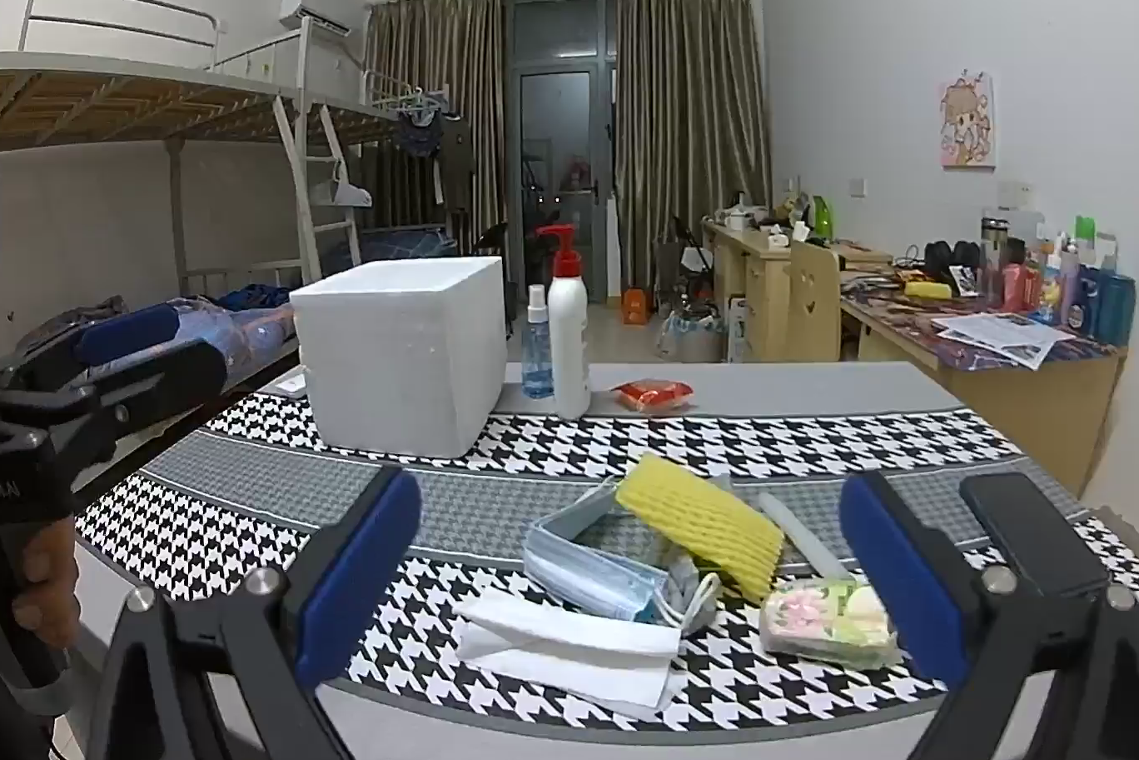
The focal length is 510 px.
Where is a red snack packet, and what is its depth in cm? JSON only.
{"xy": [649, 395], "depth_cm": 54.0}
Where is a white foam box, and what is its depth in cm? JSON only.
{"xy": [403, 346], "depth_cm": 41.3}
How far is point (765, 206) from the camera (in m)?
3.850
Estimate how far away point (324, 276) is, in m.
2.924
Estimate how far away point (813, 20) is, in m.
2.487
